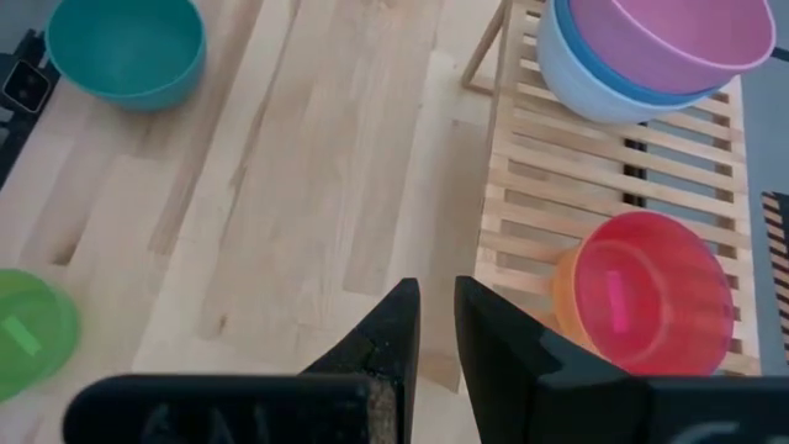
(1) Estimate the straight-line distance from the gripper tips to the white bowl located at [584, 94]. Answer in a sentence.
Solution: The separation between the fingertips and the white bowl located at [584, 94] measures 0.260 m.
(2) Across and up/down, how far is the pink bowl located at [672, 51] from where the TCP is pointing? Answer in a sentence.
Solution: Depth aside, aligning with the pink bowl located at [672, 51] needs a move of 0.157 m right and 0.070 m up.
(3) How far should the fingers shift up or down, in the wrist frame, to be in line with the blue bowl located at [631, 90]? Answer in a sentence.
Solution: Viewed through the wrist-mounted camera, the blue bowl located at [631, 90] is displaced vertically from the gripper's boresight by 0.046 m up.
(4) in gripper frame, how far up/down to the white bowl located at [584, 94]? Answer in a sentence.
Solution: The up/down move of the end effector in its own frame that lines it up with the white bowl located at [584, 94] is 0.042 m up.
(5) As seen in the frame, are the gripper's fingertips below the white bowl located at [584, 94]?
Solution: Yes.
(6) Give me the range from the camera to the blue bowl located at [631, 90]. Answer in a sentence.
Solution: The depth of the blue bowl located at [631, 90] is 0.275 m.
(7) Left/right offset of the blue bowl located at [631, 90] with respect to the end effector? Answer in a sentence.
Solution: The side-to-side move that centers the gripper on the blue bowl located at [631, 90] is 0.153 m right.
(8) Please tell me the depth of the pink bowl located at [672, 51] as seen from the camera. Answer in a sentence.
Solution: From the viewpoint of this photo, the pink bowl located at [672, 51] is 0.240 m away.
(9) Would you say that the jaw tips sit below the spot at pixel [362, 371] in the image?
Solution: No.
